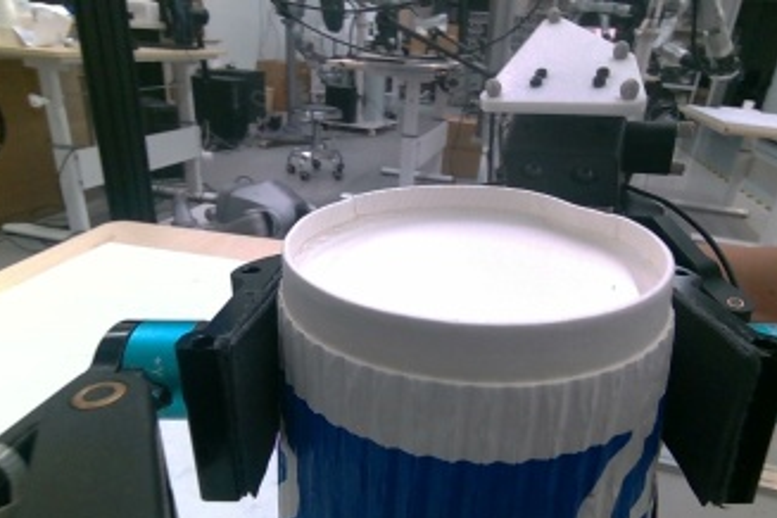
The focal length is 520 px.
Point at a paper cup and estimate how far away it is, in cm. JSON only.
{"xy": [523, 485], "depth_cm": 6.7}
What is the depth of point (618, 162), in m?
0.178
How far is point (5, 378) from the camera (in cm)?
34.2
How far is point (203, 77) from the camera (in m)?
3.384
